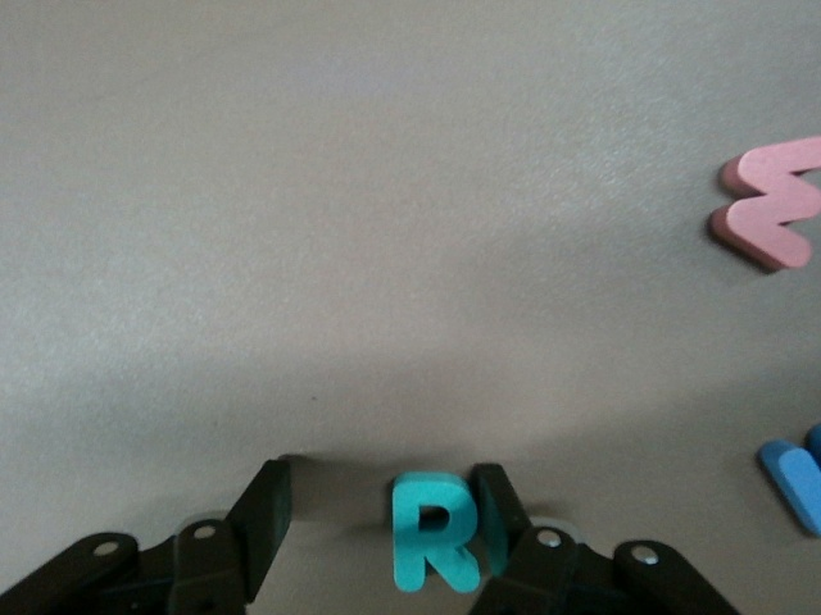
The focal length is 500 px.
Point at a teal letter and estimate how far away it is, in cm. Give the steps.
Pixel: (417, 490)
Edge pixels: (434, 473), (436, 571)
Size in pixels = √((436 − 434)² + (571 − 473)²) = 98 px
Real size ≈ 2.8 cm
Distance from the camera = focal length × real size ÷ size in pixels = 500 × 2.8 ÷ 98 = 14.3 cm
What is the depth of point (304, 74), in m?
0.147
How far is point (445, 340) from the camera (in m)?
0.149
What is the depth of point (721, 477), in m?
0.147
